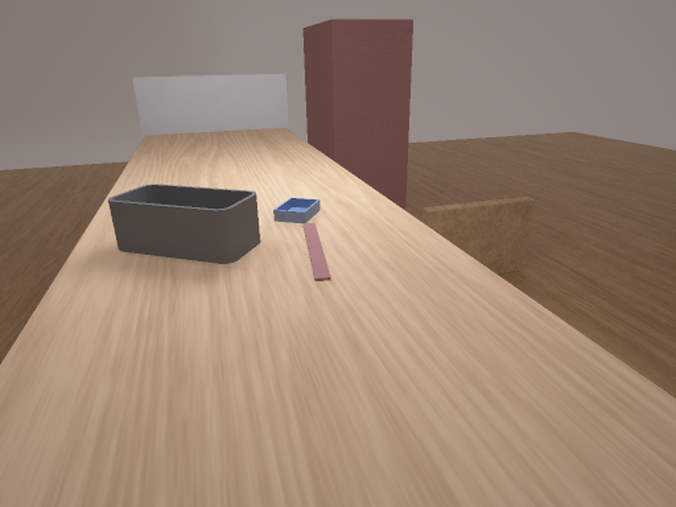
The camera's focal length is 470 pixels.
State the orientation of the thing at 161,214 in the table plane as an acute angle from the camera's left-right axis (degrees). about 18 degrees
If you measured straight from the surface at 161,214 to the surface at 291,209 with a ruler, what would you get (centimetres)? about 25 centimeters
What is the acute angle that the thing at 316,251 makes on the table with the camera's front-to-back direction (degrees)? about 8 degrees
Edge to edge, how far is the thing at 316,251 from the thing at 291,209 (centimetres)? about 1 centimeter
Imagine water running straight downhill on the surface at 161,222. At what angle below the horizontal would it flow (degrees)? about 90 degrees
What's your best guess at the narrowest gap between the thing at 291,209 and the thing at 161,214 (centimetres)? about 8 centimeters
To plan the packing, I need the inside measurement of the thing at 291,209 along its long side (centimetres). about 7 centimeters
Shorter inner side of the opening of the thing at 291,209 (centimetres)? about 5 centimeters
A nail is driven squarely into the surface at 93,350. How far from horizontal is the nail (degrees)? about 90 degrees
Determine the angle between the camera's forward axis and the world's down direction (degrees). about 67 degrees
